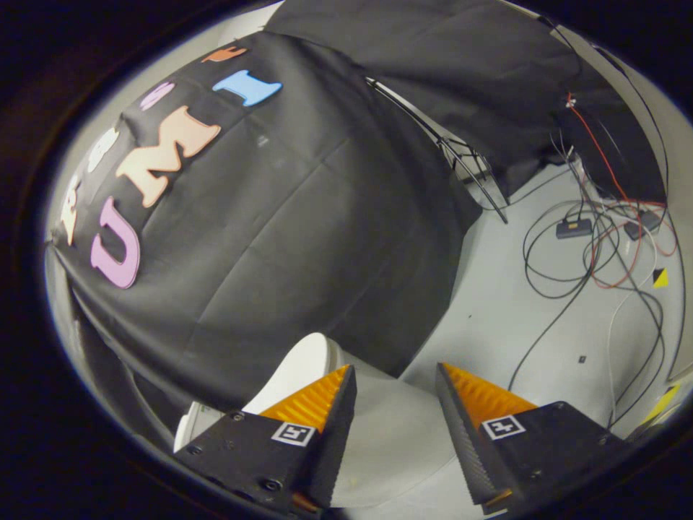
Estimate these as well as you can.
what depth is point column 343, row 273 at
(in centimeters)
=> approx. 60.5 cm
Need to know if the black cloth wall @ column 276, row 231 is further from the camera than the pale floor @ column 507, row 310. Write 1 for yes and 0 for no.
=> 1
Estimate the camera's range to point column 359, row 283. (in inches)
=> approx. 24.2 in
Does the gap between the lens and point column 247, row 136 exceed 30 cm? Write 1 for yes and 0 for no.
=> 1
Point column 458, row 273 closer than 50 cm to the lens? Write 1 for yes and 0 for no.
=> 0
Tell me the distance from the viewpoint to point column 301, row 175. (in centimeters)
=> approx. 57.4 cm
